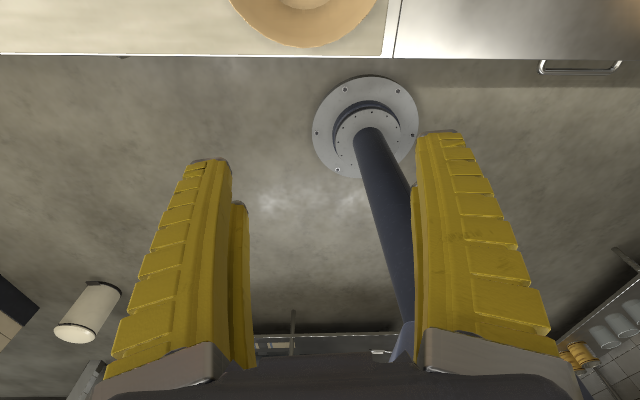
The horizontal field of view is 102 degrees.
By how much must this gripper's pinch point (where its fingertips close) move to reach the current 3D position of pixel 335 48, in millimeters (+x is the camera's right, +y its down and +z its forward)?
(20, -203, 221)

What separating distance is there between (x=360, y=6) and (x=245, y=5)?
0.432 ft

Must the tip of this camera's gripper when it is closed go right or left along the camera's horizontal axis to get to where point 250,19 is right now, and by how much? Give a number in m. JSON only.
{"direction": "left", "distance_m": 0.082}

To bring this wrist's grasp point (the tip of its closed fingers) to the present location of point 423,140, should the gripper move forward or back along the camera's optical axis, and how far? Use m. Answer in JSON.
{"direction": "back", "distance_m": 0.022}

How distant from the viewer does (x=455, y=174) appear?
98mm

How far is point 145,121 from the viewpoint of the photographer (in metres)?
1.306

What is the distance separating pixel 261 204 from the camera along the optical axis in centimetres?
164.9

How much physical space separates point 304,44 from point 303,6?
0.063 metres

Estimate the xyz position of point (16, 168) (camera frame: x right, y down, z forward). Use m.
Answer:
(-1.674, -0.174, 1.445)

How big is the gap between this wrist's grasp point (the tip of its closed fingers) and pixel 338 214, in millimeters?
1580

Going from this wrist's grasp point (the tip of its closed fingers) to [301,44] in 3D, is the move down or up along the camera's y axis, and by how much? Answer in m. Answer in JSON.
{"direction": "up", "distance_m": 0.177}

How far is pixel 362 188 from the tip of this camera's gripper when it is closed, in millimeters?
1473

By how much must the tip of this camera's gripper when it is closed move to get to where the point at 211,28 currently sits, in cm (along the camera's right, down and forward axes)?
(-14.7, -21.9, 20.3)

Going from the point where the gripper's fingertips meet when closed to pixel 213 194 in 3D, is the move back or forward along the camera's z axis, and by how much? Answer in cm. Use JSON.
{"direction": "back", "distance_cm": 3.5}

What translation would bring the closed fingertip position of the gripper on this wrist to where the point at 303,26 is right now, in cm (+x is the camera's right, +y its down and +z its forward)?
(-2.2, -20.5, 17.9)

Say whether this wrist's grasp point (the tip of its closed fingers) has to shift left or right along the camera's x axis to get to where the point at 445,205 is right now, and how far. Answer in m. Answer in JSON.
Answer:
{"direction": "right", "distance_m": 0.039}

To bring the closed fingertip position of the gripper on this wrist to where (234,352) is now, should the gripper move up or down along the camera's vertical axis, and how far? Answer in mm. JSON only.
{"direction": "down", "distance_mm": 62}

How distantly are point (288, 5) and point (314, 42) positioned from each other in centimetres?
6.9

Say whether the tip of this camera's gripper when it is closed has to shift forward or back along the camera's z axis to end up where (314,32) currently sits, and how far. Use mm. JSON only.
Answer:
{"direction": "forward", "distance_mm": 174}

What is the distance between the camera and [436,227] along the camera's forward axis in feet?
0.265
